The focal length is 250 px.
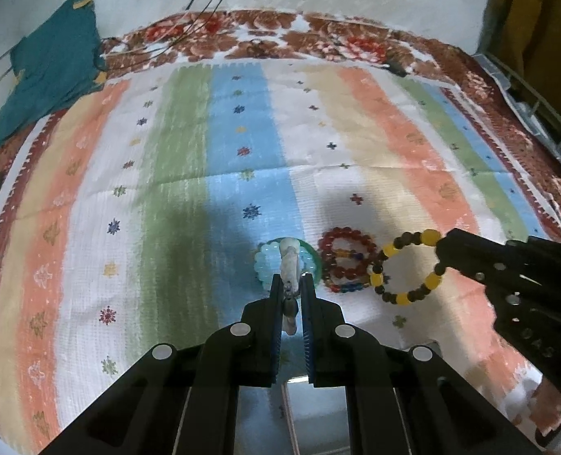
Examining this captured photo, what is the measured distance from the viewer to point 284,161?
0.361 meters

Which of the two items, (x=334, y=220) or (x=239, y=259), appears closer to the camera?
(x=239, y=259)

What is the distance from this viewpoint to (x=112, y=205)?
0.293 m

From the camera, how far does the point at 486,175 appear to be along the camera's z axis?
420 millimetres

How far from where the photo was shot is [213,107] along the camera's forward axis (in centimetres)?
42.1

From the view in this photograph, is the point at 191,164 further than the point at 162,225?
Yes

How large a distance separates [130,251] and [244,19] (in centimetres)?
81.3

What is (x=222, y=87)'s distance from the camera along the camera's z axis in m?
0.459

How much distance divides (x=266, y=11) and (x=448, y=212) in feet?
2.755

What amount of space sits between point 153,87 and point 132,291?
1.495ft

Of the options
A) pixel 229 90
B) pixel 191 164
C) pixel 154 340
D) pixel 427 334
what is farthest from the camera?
pixel 229 90

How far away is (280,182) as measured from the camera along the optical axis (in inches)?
13.27

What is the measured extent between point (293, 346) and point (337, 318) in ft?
0.564

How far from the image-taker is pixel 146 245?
27.1 centimetres

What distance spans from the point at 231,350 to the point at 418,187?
39.0 centimetres

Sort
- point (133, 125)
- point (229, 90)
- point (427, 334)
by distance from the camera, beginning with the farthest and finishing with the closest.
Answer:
point (229, 90) > point (133, 125) > point (427, 334)

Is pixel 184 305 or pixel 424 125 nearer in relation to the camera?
pixel 184 305

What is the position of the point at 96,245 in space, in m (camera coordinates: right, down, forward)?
(-0.240, 0.024, 0.262)

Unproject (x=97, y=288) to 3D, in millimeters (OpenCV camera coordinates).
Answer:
(-219, 73, 236)

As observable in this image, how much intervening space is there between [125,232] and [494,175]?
72.9cm

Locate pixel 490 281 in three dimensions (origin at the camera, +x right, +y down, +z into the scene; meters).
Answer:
(0.107, 0.029, 0.093)

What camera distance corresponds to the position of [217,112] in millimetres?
414

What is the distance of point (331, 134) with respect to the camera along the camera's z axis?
40.4 centimetres
